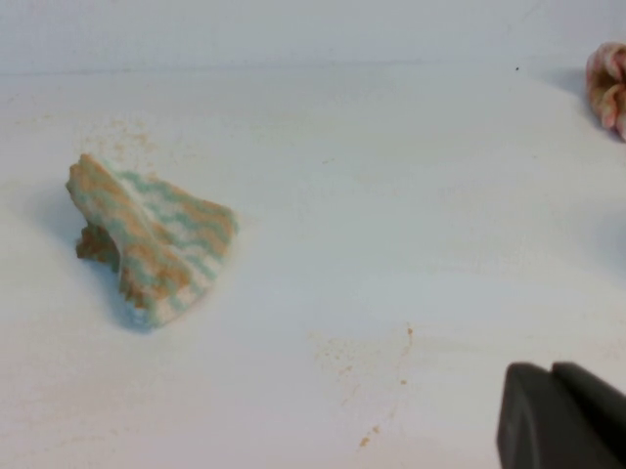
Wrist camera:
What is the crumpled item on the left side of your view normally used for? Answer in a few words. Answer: Wiping and cleaning surfaces
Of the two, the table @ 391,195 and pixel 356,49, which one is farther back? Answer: Pixel 356,49.
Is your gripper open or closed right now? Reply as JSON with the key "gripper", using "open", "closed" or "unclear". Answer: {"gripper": "unclear"}
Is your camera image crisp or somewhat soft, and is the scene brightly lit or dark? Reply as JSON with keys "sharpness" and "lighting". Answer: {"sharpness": "somewhat soft", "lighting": "brightly lit"}
